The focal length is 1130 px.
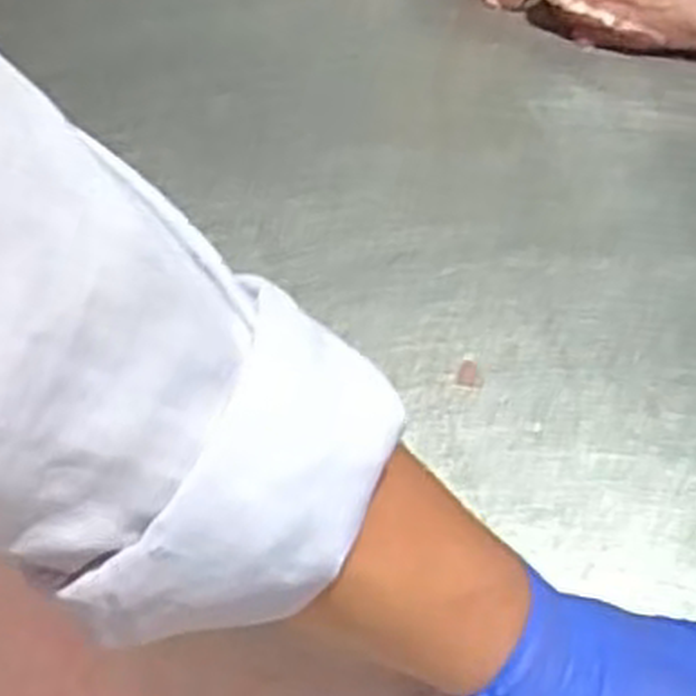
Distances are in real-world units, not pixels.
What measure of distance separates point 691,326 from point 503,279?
102 mm

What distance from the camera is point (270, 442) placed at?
0.314 metres

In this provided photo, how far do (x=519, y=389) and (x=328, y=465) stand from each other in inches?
10.76

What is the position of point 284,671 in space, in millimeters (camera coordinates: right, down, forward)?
(-23, 118, 425)

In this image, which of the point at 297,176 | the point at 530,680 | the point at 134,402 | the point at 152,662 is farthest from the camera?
the point at 297,176

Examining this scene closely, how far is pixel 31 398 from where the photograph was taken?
0.927ft

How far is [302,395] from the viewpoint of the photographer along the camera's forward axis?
32.3cm

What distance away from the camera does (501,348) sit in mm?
590

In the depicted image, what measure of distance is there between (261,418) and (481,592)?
0.333ft

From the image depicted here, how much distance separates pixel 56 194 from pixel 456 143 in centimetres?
43.0

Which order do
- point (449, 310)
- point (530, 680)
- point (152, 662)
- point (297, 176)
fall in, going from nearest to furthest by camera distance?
point (530, 680), point (152, 662), point (449, 310), point (297, 176)

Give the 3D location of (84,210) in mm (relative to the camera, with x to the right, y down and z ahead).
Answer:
(-64, -34, 276)

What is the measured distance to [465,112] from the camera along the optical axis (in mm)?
686

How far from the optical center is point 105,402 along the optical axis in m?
0.295

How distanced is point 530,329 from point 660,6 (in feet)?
0.818

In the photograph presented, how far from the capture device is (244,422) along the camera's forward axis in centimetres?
31.3

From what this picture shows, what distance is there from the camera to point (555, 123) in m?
0.681

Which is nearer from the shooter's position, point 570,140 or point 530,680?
point 530,680

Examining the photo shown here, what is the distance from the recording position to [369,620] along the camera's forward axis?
14.13 inches

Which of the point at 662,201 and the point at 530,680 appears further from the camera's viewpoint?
the point at 662,201

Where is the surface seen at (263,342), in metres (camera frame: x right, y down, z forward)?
(-0.024, -0.002, 0.326)

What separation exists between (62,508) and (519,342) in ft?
1.083
